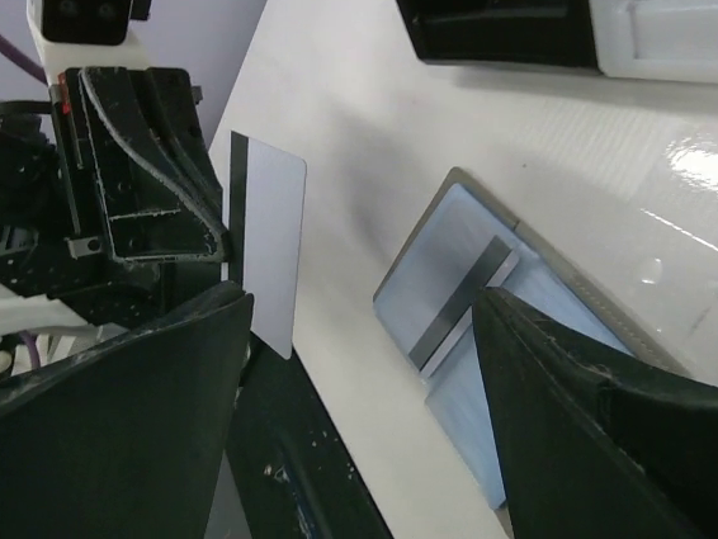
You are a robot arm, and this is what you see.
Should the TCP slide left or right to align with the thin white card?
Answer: left
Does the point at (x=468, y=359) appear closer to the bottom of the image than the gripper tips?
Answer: yes
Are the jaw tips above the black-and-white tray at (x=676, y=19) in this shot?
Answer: no
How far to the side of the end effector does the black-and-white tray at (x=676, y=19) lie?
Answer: right 106 millimetres
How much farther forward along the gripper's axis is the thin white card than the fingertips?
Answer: 40 millimetres
